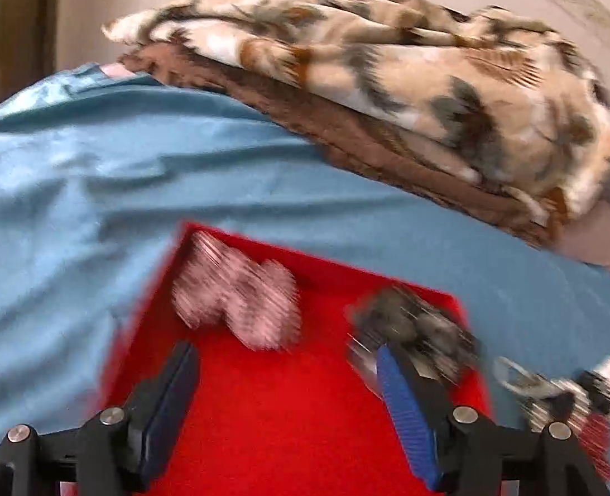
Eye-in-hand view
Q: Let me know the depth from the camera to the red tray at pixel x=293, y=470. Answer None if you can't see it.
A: 16.5 cm
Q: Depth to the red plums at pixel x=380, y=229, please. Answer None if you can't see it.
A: None
